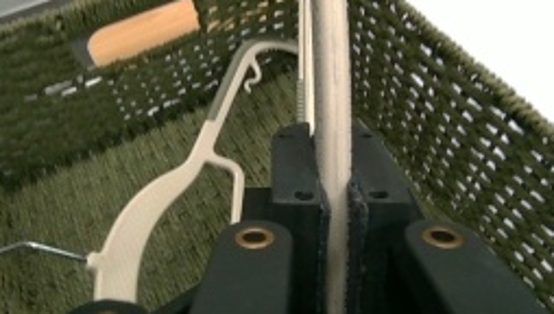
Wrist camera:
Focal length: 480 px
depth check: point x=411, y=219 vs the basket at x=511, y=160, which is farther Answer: basket at x=511, y=160
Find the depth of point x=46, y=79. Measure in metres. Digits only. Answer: 0.290
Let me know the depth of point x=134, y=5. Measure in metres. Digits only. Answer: 0.285
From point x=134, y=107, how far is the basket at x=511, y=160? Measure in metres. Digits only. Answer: 0.248
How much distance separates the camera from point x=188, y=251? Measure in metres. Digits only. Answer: 0.303
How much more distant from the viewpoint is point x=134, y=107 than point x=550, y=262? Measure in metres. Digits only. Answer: 0.102
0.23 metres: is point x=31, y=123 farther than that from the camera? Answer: Yes
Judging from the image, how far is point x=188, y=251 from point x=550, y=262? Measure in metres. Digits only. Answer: 0.204
